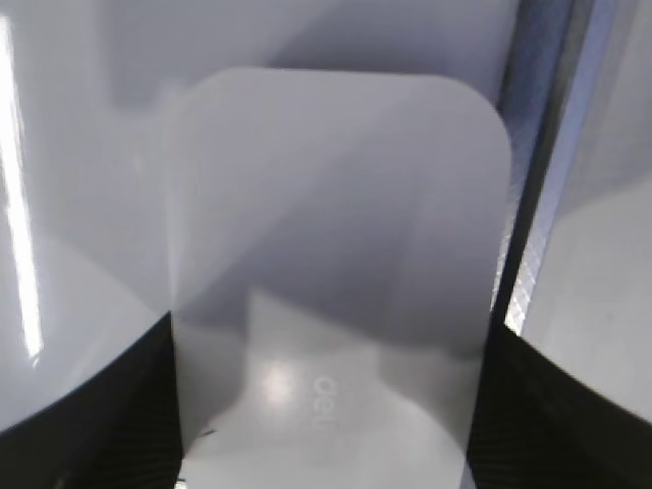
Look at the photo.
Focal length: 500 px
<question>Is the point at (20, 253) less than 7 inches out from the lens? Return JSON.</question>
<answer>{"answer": true}</answer>
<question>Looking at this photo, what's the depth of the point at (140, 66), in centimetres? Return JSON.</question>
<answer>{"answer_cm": 11.5}</answer>
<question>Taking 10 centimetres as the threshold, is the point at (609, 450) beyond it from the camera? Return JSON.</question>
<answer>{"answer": false}</answer>
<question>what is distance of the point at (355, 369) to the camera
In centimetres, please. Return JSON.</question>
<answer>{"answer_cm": 10.1}</answer>
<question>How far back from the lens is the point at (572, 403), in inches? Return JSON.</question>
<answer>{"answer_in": 3.0}</answer>
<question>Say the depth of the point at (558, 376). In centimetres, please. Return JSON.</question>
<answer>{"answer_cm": 8.4}</answer>
